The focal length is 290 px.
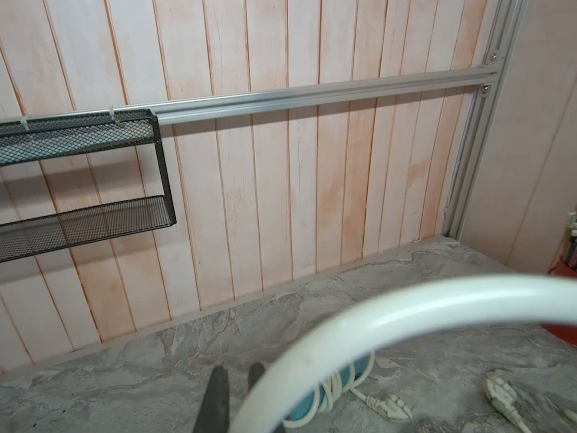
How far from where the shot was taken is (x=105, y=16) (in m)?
0.353

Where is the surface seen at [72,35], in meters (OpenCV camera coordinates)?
(-0.284, -0.223, 0.339)

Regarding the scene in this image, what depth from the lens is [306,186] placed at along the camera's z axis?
0.622 meters

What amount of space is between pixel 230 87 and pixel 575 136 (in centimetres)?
65.9

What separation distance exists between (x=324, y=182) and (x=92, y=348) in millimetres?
541

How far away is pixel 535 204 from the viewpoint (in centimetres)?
72.4

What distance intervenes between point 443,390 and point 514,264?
17.94 inches

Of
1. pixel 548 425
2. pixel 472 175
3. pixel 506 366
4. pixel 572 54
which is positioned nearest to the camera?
pixel 548 425

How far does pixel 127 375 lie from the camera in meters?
0.445

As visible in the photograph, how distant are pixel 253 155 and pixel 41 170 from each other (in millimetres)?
339

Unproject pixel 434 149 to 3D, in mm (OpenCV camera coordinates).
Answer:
(338, -151, 761)

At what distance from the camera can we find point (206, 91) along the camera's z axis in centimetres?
45.6

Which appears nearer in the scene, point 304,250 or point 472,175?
point 304,250

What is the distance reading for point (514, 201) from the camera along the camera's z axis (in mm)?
753

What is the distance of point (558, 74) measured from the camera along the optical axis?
0.644 metres

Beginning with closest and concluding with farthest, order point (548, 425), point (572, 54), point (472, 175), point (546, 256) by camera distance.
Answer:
point (548, 425)
point (572, 54)
point (546, 256)
point (472, 175)

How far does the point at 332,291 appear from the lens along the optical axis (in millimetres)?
638

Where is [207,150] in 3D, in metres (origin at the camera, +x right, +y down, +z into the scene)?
(-0.144, -0.107, 0.491)

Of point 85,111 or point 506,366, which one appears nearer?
point 85,111

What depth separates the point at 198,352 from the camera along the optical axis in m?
0.490

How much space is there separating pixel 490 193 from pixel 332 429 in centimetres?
64.7

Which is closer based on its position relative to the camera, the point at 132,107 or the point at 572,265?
the point at 132,107

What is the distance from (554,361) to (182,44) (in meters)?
0.732
